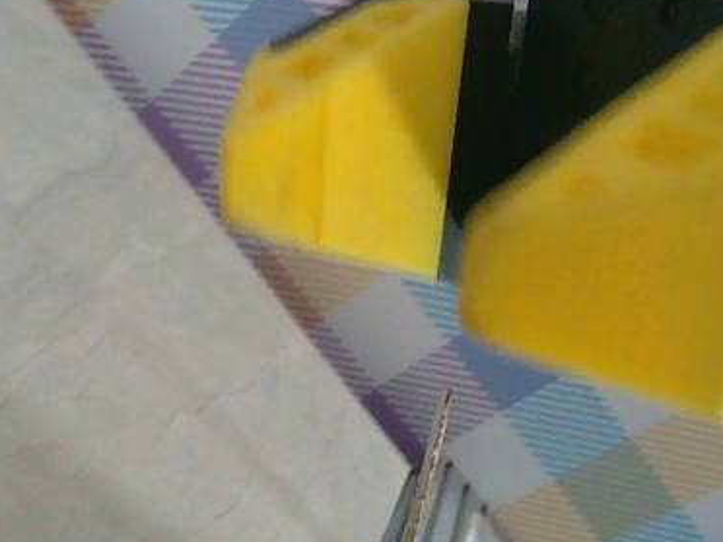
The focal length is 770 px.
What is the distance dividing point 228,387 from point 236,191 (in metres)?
0.448

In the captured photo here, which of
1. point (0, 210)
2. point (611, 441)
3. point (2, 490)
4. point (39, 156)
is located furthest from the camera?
point (611, 441)

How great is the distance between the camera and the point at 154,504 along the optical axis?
1.412ft

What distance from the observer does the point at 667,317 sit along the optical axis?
86mm

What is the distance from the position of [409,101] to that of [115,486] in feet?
1.133

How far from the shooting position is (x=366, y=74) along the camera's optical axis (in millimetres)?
130

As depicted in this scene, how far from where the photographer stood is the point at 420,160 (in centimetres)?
14.8

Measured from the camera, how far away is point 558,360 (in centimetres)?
8.9

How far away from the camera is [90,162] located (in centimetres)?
57.7

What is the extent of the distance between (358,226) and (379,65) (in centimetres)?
2.8

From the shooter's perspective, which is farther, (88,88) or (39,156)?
(88,88)

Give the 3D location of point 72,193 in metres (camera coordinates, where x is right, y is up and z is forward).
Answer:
(-0.199, 0.053, 0.538)

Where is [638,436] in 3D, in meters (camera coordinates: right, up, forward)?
(0.263, -0.156, 0.704)

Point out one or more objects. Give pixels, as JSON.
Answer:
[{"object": "key", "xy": [434, 455]}]

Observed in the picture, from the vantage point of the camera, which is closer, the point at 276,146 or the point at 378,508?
the point at 276,146

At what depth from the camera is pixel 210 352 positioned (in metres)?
0.555

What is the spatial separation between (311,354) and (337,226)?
54.0cm

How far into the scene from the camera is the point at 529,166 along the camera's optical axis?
168mm
